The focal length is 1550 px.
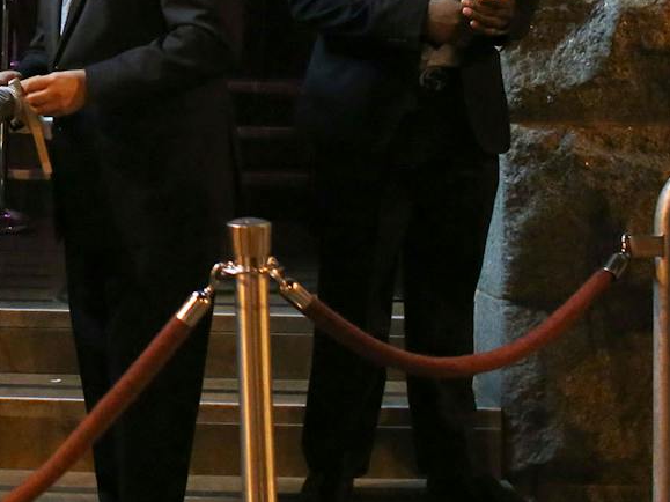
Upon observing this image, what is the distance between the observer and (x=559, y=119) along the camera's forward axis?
509cm

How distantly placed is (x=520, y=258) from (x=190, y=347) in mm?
1513

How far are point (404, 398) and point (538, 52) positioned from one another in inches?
48.9

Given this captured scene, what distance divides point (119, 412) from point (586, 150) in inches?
95.7

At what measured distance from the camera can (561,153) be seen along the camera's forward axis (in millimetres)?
5048

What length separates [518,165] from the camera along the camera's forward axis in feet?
16.6

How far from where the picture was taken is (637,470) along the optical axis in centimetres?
519

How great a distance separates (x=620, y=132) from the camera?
5.09 m

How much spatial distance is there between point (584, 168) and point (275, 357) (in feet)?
4.08

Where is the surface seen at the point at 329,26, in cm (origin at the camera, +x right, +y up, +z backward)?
(-2, 64, -442)

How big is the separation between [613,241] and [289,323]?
3.86 ft

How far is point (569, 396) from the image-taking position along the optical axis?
5106 millimetres

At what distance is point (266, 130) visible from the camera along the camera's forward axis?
7.76m

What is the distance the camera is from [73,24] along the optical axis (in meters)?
3.93

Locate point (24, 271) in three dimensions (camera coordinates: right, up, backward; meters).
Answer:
(-1.29, -0.09, -6.39)

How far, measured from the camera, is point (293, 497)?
4821 millimetres

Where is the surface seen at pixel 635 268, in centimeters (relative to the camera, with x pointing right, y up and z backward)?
(97, -6, -510)

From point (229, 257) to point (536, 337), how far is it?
0.98 metres
